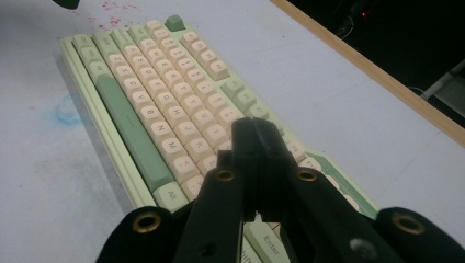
- less depth (the keyboard vs the dark green space bar): the dark green space bar
- the dark green space bar @ 154,171 → the keyboard @ 167,95 length: 75 millimeters
- the dark green space bar breadth: 16 millimeters
